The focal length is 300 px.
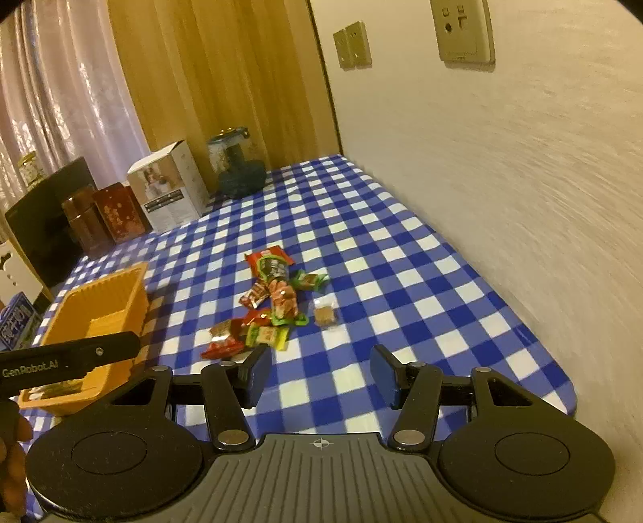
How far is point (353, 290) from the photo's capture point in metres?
0.371

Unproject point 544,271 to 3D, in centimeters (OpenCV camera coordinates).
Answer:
(20.8, -0.8, 22.3)

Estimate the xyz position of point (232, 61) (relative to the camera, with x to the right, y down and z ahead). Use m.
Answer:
(-0.221, -0.542, 0.578)

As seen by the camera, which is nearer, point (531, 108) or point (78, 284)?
point (531, 108)

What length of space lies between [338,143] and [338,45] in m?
0.314

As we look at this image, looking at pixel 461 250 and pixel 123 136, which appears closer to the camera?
pixel 461 250

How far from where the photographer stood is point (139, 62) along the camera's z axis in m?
0.503

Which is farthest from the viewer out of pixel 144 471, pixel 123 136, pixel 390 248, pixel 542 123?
pixel 123 136

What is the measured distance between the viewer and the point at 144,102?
573 mm

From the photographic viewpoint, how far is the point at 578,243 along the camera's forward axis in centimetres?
17.0

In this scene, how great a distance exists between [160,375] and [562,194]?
275 mm

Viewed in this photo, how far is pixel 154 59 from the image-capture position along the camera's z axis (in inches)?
20.19

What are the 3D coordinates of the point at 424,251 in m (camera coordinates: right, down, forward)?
(0.142, -0.040, 0.396)

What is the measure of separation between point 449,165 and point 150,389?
1.229 ft

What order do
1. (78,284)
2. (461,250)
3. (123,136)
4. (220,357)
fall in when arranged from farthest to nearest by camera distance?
1. (123,136)
2. (78,284)
3. (461,250)
4. (220,357)

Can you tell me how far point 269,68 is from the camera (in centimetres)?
61.3

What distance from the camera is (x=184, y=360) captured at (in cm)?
33.9

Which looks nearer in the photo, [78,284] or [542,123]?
[542,123]

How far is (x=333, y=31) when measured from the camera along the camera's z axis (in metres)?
0.486

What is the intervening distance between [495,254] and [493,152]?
11.6 cm

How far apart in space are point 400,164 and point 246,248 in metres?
0.302

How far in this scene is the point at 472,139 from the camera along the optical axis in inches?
10.46

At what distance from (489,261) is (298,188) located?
1.510ft
